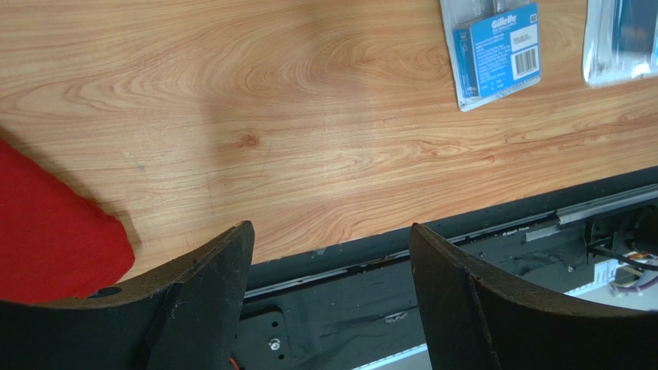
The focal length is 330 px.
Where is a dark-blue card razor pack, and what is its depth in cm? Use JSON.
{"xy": [492, 26], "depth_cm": 30.6}
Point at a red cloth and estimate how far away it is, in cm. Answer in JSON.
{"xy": [67, 256], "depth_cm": 24.4}
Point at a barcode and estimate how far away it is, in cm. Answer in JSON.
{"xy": [524, 59], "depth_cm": 32.8}
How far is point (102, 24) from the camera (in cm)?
23.5
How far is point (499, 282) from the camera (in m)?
0.08
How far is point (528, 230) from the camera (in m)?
0.41
